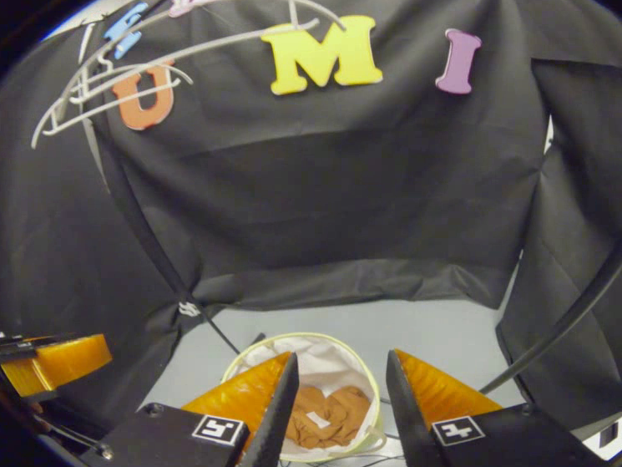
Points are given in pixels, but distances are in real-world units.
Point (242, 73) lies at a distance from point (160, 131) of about 14.2 inches.
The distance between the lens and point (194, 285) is 48.6 inches.
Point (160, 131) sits 30.6 inches from the camera.
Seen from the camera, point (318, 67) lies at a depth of 26.9 inches.
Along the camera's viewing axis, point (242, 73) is 26.6 inches out.
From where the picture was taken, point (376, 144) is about 32.9 inches away.
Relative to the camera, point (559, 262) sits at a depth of 23.8 inches.
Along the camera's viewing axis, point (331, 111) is 30.2 inches out.
